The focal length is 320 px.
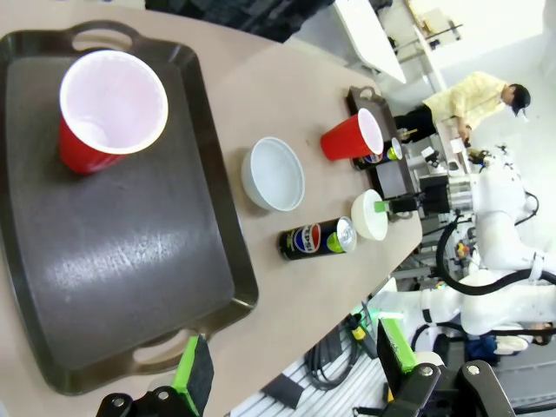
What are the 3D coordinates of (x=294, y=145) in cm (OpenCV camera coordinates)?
(4.6, -13.4, 59.5)

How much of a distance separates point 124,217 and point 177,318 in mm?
137

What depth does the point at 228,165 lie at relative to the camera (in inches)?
17.99

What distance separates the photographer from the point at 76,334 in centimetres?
26.4

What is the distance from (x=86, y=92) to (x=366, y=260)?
2.161 ft

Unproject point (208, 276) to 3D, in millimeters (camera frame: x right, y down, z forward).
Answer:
(-84, 82, 408)

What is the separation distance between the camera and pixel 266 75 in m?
0.572

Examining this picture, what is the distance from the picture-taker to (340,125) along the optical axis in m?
0.619

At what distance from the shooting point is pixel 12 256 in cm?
22.6

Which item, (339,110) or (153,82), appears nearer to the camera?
(153,82)

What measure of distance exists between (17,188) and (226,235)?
0.271 metres

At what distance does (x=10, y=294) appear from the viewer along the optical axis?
219mm

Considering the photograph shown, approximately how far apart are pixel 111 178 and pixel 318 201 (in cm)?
40.4

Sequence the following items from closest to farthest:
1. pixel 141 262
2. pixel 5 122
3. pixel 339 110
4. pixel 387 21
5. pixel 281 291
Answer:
pixel 5 122, pixel 141 262, pixel 281 291, pixel 339 110, pixel 387 21

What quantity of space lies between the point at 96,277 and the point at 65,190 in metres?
0.098

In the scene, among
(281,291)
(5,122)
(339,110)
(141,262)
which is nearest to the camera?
(5,122)

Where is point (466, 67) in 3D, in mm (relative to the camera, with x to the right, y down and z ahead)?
(2223, -1681, 2817)

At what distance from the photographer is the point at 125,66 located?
237mm

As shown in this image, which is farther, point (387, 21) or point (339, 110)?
point (387, 21)

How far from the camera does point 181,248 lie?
385 mm

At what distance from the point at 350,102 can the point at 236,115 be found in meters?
0.438

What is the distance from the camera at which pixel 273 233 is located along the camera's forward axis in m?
0.505

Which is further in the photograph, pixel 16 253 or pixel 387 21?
pixel 387 21
